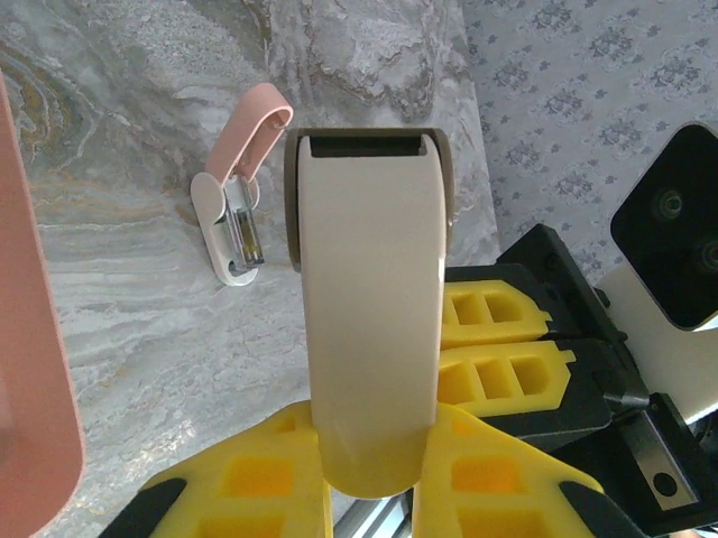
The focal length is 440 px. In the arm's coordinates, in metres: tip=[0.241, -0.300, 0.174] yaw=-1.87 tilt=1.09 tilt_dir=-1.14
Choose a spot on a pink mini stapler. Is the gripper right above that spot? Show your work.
Pink mini stapler: at (238, 191)
Spot straight below the gripper: (63, 392)
Offset right in the image ≈ 0.065 m
Offset up in the image ≈ 0.104 m
Image right, in the arm's axes = (cos(yaw), sin(yaw)) = (cos(-1.87), sin(-1.87)) = (-0.295, -0.956)
Image up, in the arm's axes = (-sin(yaw), cos(yaw)) = (0.956, -0.295)
Move = offset right × image right + offset up × image up = 0.065 × (-0.295, -0.956) + 0.104 × (0.956, -0.295) = (0.080, -0.093) m
Target = tip + move = (0.241, -0.300) + (0.080, -0.093) = (0.321, -0.393) m
Length of the move = √(0.080² + (-0.093)²) = 0.123 m
Lined up (within 0.02 m)? 0.123 ≥ 0.02, so no
